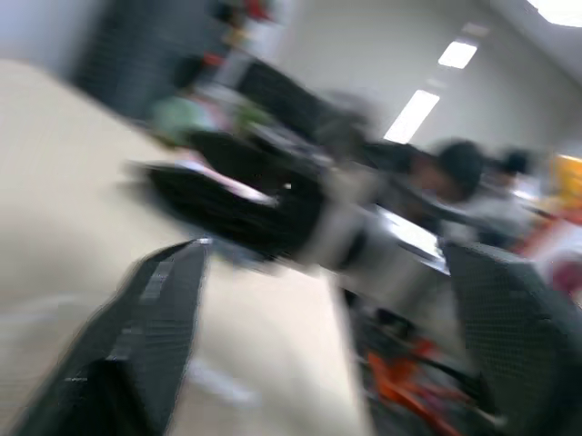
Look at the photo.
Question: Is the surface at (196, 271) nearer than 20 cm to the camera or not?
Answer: Yes.

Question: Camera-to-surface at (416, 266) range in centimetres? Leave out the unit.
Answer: 21.4

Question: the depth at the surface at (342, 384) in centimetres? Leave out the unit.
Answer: 32.7

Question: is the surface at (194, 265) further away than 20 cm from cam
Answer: No.

